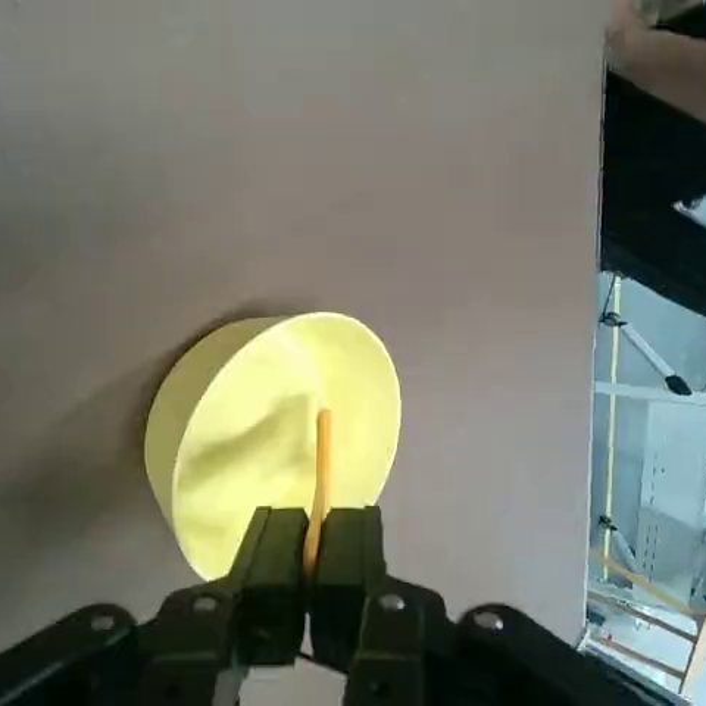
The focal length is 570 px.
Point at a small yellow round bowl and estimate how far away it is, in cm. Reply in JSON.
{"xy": [234, 412], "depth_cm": 25.3}
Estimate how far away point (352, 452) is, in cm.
27.8
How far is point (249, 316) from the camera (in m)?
0.25
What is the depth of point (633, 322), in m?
2.49
